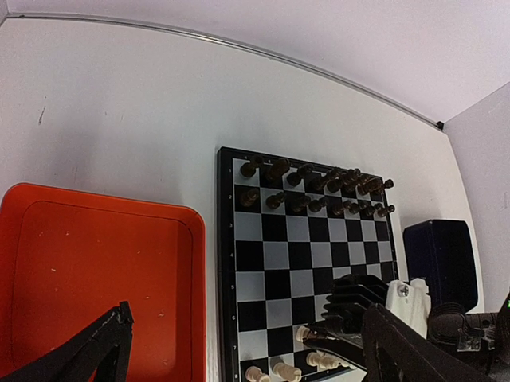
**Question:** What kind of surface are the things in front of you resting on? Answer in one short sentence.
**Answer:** They are resting on a plain, light-coloured tabletop.

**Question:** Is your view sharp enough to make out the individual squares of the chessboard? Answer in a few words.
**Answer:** Yes, clearly visible

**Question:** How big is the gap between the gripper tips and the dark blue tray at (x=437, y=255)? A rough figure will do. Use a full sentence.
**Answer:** The dark blue tray at (x=437, y=255) sits 406 mm from the gripper's fingertips.

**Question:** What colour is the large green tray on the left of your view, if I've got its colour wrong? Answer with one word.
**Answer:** Orange

